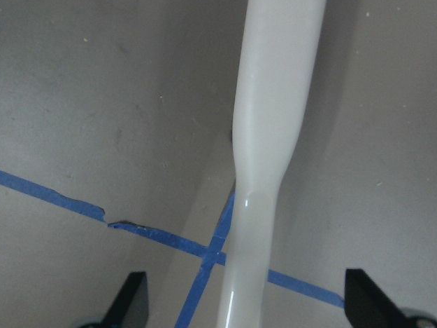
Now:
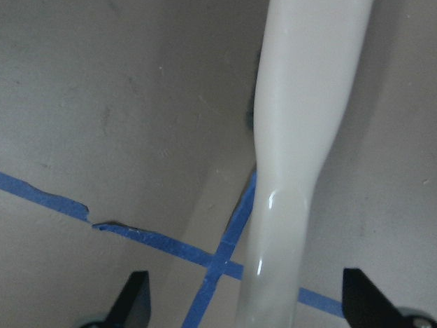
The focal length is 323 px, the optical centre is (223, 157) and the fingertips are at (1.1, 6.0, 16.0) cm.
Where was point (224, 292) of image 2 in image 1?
[216, 279]
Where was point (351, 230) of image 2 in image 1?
[319, 224]
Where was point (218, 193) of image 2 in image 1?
[210, 196]
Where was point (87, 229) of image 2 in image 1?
[103, 228]
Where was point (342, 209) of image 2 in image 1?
[312, 207]
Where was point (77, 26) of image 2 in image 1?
[94, 66]
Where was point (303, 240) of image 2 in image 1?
[271, 234]
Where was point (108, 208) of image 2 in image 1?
[121, 210]
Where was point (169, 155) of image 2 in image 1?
[169, 166]
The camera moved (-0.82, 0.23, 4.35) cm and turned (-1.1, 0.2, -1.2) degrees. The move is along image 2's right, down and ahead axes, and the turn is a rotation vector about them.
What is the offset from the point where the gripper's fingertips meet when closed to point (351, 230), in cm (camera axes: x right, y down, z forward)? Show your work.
Same point in image 1: (319, 224)
Lens distortion: small
Without the rotation = (319, 224) rotated by (1.1, -0.2, 1.2) degrees = (316, 219)
Disparity in x = 316 − 351 = -35 px
Pixels from centre = 316 − 223 = 93 px
Depth = (focal length × move right − pixels from centre × move ahead) ÷ disparity = (323 × (-0.82) − 93 × 4.35) ÷ (-35) = (-264.86 − 404.55) ÷ (-35) = -669.41 ÷ (-35) = 19.1 cm
Right of the camera = (x − centre x) × depth ÷ focal length = (351 − 223) × 19.1 ÷ 323 = 7.6 cm
Down from the camera = (y − centre y) × depth ÷ focal length = (230 − 157) × 19.1 ÷ 323 = 4.3 cm
Offset = (right, down, depth) − fingertips = (7.6, 4.3, 19.1) − (1.1, 6.0, 16.0) = (6.5, -1.7, 3.1) cm
Is that point where the fingertips would close? no
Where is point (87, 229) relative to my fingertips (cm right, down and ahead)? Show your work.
Same point in image 1: (103, 228)
Lens distortion: small
Without the rotation = (103, 228) rotated by (1.1, -0.2, 1.2) degrees = (101, 219)
Disparity in x = 101 − 87 = 14 px
Pixels from centre = 101 − 223 = -122 px
Depth = (focal length × move right − pixels from centre × move ahead) ÷ disparity = (323 × (-0.82) − (-122) × 4.35) ÷ 14 = (-264.86 − (-530.7)) ÷ 14 = 265.84 ÷ 14 = 19.0 cm
Right of the camera = (x − centre x) × depth ÷ focal length = (87 − 223) × 19.0 ÷ 323 = -8.0 cm
Down from the camera = (y − centre y) × depth ÷ focal length = (229 − 157) × 19.0 ÷ 323 = 4.2 cm
Offset = (right, down, depth) − fingertips = (-8.0, 4.2, 19.0) − (1.1, 6.0, 16.0) = (-9.1, -1.8, 3.0) cm
Is that point where the fingertips would close? no
